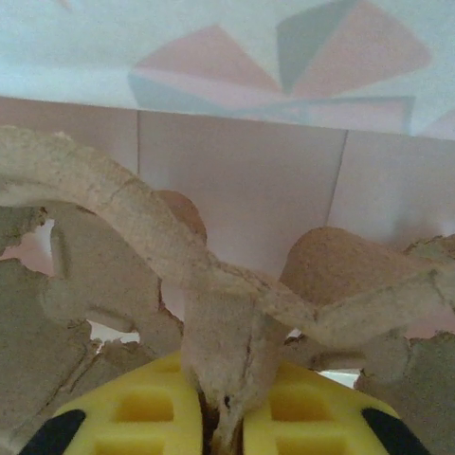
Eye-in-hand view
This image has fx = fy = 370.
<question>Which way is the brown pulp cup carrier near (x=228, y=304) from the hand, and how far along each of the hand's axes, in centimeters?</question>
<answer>right: 0.1 cm / up: 3.2 cm / back: 1.6 cm</answer>
